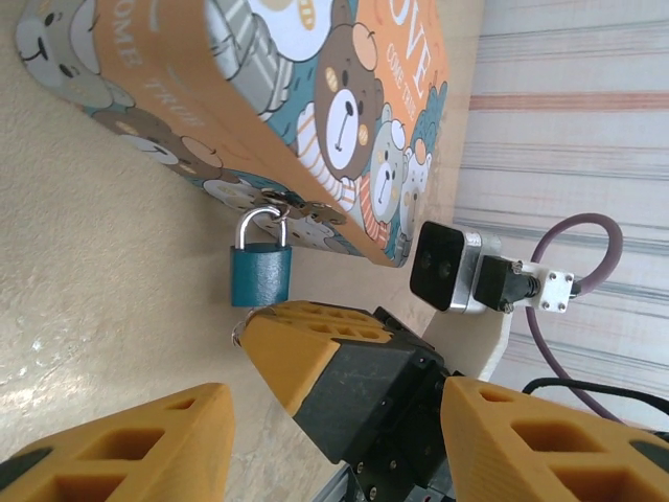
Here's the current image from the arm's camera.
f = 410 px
distance between the surface at (x=424, y=138) and the clasp at (x=274, y=199): 10 cm
the clasp at (x=274, y=199) depth (from camera): 16 cm
the surface at (x=41, y=382) observed depth: 13 cm
the surface at (x=444, y=456) range from camera: 16 cm
